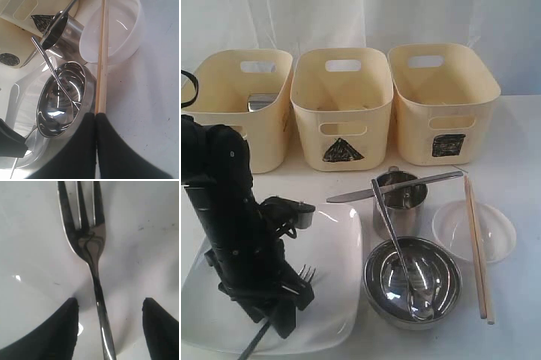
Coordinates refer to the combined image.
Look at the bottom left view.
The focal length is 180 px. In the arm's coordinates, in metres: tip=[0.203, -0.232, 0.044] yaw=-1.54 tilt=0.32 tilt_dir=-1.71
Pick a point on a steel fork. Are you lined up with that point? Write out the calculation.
Steel fork: at (88, 240)
Where the gripper would land: (107, 305)
Offset right in the picture ≈ -0.012 m
Offset up in the picture ≈ 0.046 m
Picture right, in the arm's axes = (cos(yaw), sin(yaw)) = (cos(-1.54), sin(-1.54)) = (0.031, -1.000)
Picture up, in the arm's axes = (-sin(yaw), cos(yaw)) = (1.000, 0.031)
Move = offset right × picture right + offset up × picture up = -0.012 × (0.031, -1.000) + 0.046 × (1.000, 0.031) = (0.046, 0.013) m
New position = tip + move = (0.203, -0.232) + (0.046, 0.013) = (0.249, -0.219) m
Length of the move = √(0.046² + 0.013²) = 0.048 m
Lined up (within 0.02 m)? 0.048 ≥ 0.02, so no
